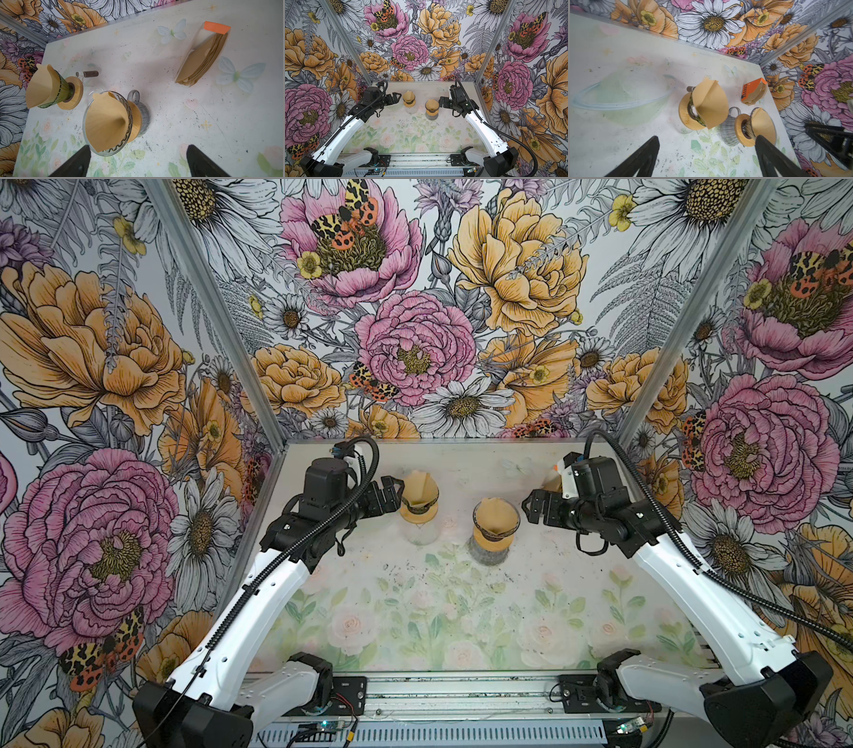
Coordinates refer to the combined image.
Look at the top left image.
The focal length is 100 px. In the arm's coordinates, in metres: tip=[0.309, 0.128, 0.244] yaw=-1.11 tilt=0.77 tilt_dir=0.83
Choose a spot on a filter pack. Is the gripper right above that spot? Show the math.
Filter pack: at (200, 61)
Where the gripper would land: (162, 128)
Offset right in the picture ≈ 0.110 m
Offset up in the picture ≈ 0.159 m
Picture right, in the arm's axes = (cos(yaw), sin(yaw)) = (cos(-1.11), sin(-1.11)) = (0.445, -0.896)
Picture up, in the arm's axes = (-sin(yaw), cos(yaw)) = (0.896, 0.445)
Move = offset right × picture right + offset up × picture up = 0.110 × (0.445, -0.896) + 0.159 × (0.896, 0.445) = (0.191, -0.028) m
New position = tip + move = (0.309, 0.128) + (0.191, -0.028) = (0.500, 0.100) m
Distance to move = √(0.191² + (-0.028)²) = 0.193 m
Lined up (within 0.02 m)? 0.193 ≥ 0.02, so no
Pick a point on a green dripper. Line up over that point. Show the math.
Green dripper: at (61, 93)
Where the gripper would land: (162, 128)
Offset right in the picture ≈ -0.227 m
Offset up in the picture ≈ 0.088 m
Picture right, in the arm's axes = (cos(yaw), sin(yaw)) = (cos(-1.11), sin(-1.11)) = (0.445, -0.896)
Picture up, in the arm's axes = (-sin(yaw), cos(yaw)) = (0.896, 0.445)
Move = offset right × picture right + offset up × picture up = -0.227 × (0.445, -0.896) + 0.088 × (0.896, 0.445) = (-0.022, 0.243) m
New position = tip + move = (0.309, 0.128) + (-0.022, 0.243) = (0.287, 0.371) m
Distance to move = √((-0.022)² + 0.243²) = 0.244 m
Lined up to begin with (within 0.02 m)? 0.244 ≥ 0.02, so no
